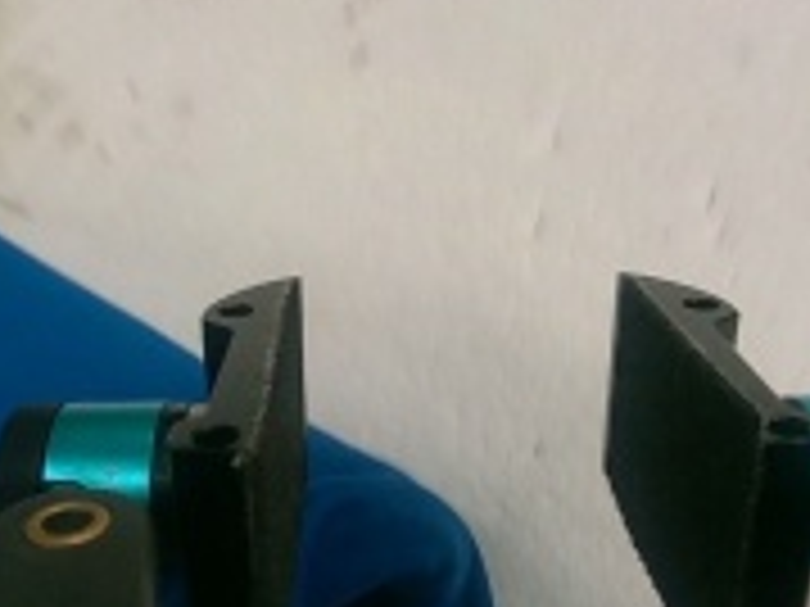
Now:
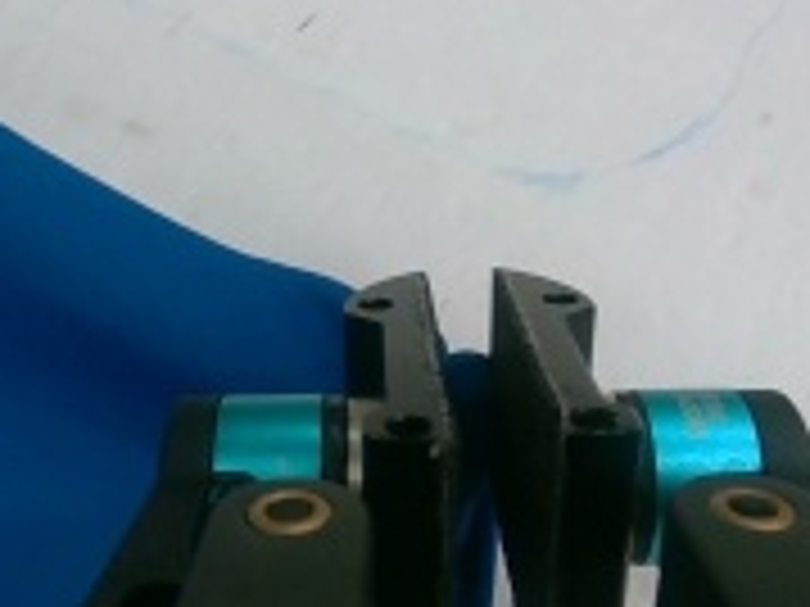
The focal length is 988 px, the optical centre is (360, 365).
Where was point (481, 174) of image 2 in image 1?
out of view
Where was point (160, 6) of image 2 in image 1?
out of view
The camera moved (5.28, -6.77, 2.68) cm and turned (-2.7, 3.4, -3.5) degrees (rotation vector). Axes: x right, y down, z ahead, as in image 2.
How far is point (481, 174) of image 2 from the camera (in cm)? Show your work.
In image 1: out of view, so can't triangulate
Estimated depth ≈ 17.1 cm
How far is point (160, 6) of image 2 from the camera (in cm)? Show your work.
In image 1: out of view, so can't triangulate
Estimated depth ≈ 19.4 cm
